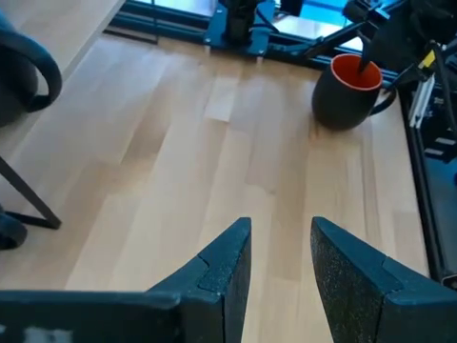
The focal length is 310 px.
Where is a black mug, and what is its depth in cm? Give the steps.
Location: (347, 90)
Edges: (328, 65), (364, 118)
Apparent size = √((364 − 328)² + (118 − 65)²) = 64 px
Real size ≈ 10.4 cm
Depth = focal length × real size / apparent size = 310 × 10.4 / 64 = 50.4 cm
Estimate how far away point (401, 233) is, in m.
0.465
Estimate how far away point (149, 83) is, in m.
0.555
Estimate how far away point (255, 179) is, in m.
0.478
